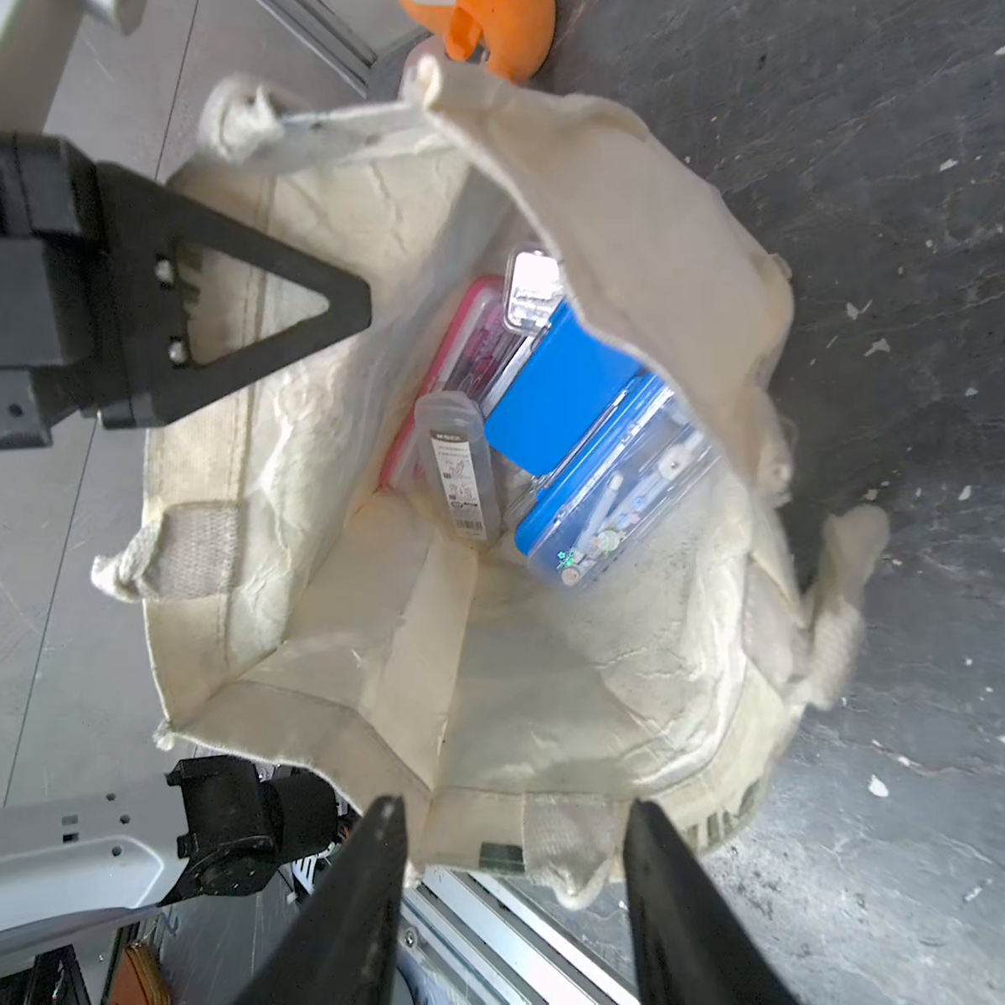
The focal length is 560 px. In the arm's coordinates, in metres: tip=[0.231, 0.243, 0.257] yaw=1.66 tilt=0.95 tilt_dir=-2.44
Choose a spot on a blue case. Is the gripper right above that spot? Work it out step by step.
Blue case: at (569, 382)
Going straight down, the gripper lands at: (839, 724)
Gap right in the picture ≈ -0.096 m
Gap up in the picture ≈ 0.169 m
Picture right, in the arm's axes = (cos(yaw), sin(yaw)) = (cos(1.66), sin(1.66)) = (-0.089, 0.996)
Picture up, in the arm's axes = (-sin(yaw), cos(yaw)) = (-0.996, -0.089)
Move = gap right * picture right + gap up * picture up = -0.096 * (-0.089, 0.996) + 0.169 * (-0.996, -0.089) = (-0.160, -0.111) m
Goal = tip + move = (0.231, 0.243) + (-0.160, -0.111) = (0.071, 0.132) m
Distance to move = sqrt((-0.160)^2 + (-0.111)^2) = 0.195 m
Lined up (within 0.02 m)? 0.195 >= 0.02, so no
